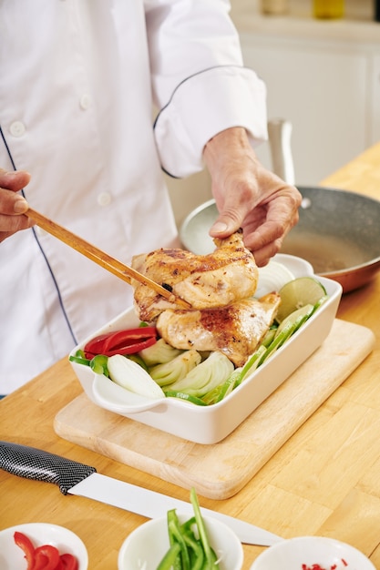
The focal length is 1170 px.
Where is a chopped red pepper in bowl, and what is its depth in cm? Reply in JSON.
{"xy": [44, 555], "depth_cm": 113.5}
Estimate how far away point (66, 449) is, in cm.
136.1
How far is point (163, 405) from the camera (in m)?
1.289
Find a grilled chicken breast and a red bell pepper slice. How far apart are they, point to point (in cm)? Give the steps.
Grilled chicken breast: pixel (196, 277), depth ≈ 138.3 cm
Red bell pepper slice: pixel (121, 341), depth ≈ 139.6 cm
Gap in the image plane ≈ 11.8 cm
Depth gap = 139.6 − 138.3 = 1.3 cm
Total distance = √(gap in the image plane² + depth gap²) = √(11.8² + 1.3²) = 11.9 cm
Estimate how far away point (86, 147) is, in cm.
166.2
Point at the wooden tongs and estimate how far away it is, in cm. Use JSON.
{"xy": [101, 257], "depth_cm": 135.9}
